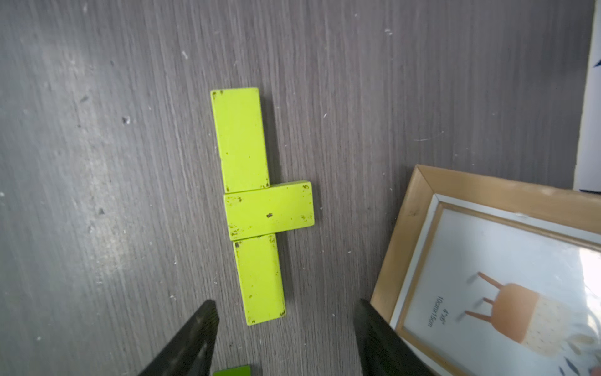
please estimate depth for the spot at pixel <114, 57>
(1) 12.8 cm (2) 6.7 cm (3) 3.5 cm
1
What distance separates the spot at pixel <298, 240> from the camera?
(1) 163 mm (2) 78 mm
1
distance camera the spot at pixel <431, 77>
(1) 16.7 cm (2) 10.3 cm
1
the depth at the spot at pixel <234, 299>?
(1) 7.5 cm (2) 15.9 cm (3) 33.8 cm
2
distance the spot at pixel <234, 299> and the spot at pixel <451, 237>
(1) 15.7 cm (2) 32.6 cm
1
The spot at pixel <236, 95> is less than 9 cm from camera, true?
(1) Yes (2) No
2
